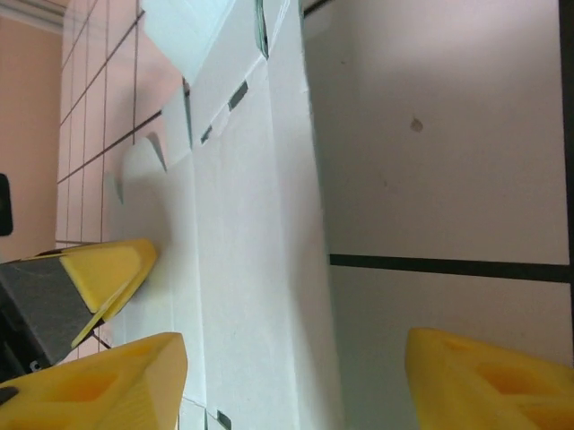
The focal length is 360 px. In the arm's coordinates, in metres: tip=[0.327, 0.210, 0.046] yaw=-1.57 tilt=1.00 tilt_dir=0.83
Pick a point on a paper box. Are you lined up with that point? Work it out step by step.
Paper box: pixel (252, 233)
Where the gripper would land if it went straight down: (373, 333)
Offset right in the image ≈ -0.063 m
Offset up in the image ≈ 0.038 m
Image right, in the arm's axes = (cos(yaw), sin(yaw)) = (cos(-1.57), sin(-1.57)) = (0.001, -1.000)
Image up, in the arm's axes = (-sin(yaw), cos(yaw)) = (1.000, 0.001)
Move = offset right * image right + offset up * image up = -0.063 * (0.001, -1.000) + 0.038 * (1.000, 0.001) = (0.038, 0.063) m
Target = tip + move = (0.327, 0.210) + (0.038, 0.063) = (0.365, 0.273) m
Distance to move = sqrt(0.038^2 + 0.063^2) = 0.074 m
Lined up (within 0.02 m)? 0.074 >= 0.02, so no
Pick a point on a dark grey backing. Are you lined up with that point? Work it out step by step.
Dark grey backing: pixel (45, 300)
Where the gripper would land if it went straight down: (373, 333)
Offset right in the image ≈ -0.163 m
Offset up in the image ≈ 0.006 m
Image right, in the arm's axes = (cos(yaw), sin(yaw)) = (cos(-1.57), sin(-1.57)) = (0.001, -1.000)
Image up, in the arm's axes = (-sin(yaw), cos(yaw)) = (1.000, 0.001)
Move = offset right * image right + offset up * image up = -0.163 * (0.001, -1.000) + 0.006 * (1.000, 0.001) = (0.006, 0.163) m
Target = tip + move = (0.327, 0.210) + (0.006, 0.163) = (0.333, 0.373) m
Distance to move = sqrt(0.006^2 + 0.163^2) = 0.163 m
Lined up (within 0.02 m)? 0.163 >= 0.02, so no
